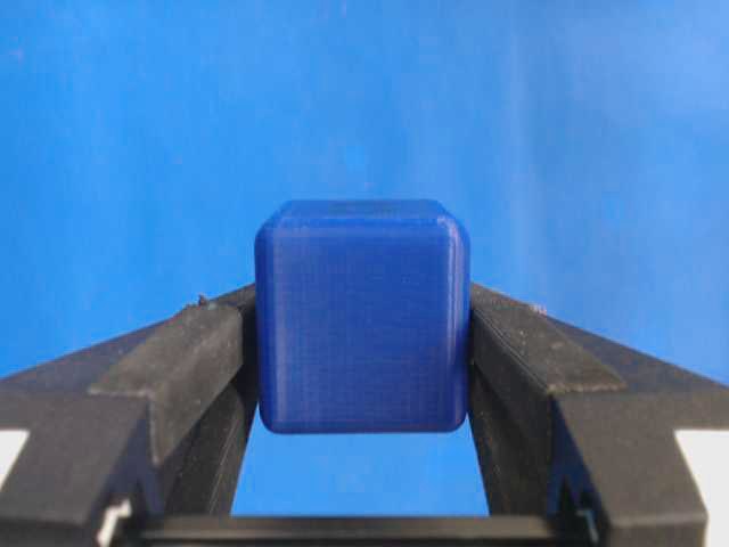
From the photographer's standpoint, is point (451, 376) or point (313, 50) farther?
point (313, 50)

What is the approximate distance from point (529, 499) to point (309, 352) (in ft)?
0.15

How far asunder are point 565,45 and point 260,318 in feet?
0.96

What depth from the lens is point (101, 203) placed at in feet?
1.19

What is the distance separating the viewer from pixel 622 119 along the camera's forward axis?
14.64 inches

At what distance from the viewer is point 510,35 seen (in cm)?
36.6

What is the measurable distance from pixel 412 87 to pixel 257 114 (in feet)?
0.26

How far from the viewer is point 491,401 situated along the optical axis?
0.14 m

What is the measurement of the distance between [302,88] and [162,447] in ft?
0.95

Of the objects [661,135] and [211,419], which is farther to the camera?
[661,135]

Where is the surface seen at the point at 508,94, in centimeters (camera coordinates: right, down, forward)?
(8.0, -8.9, 36.8)

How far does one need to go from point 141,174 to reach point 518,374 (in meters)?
0.29

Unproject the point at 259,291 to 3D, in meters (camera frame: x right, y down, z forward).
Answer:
(-0.017, 0.004, 0.131)

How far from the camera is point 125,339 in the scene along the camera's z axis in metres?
0.12

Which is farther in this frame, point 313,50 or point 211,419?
point 313,50

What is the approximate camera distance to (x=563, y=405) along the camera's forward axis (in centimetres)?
9.0

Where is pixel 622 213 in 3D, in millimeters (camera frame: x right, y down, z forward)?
(140, -29, 376)

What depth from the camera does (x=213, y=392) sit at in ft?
0.39

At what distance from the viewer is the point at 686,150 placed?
37.5 centimetres

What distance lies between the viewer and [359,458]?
37.9 cm

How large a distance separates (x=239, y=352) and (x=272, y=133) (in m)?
0.25
